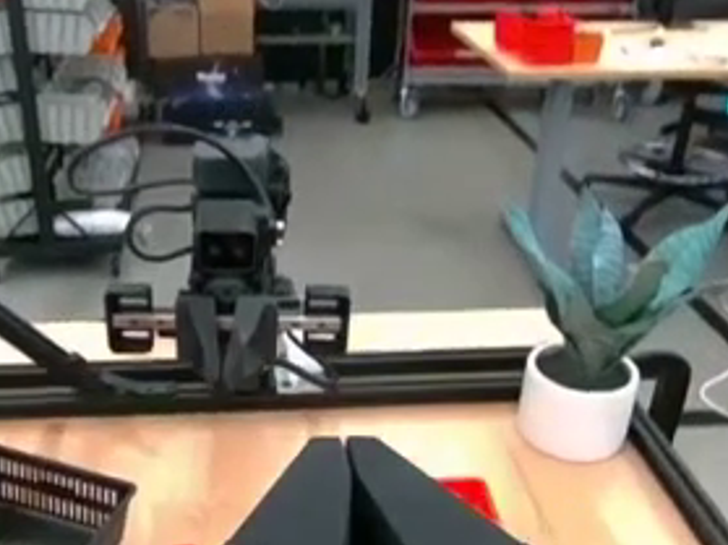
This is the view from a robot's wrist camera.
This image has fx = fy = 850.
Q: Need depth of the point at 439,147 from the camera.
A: 414 cm
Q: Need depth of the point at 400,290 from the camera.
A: 282 cm
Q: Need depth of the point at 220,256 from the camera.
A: 61 cm
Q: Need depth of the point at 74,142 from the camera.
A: 273 cm
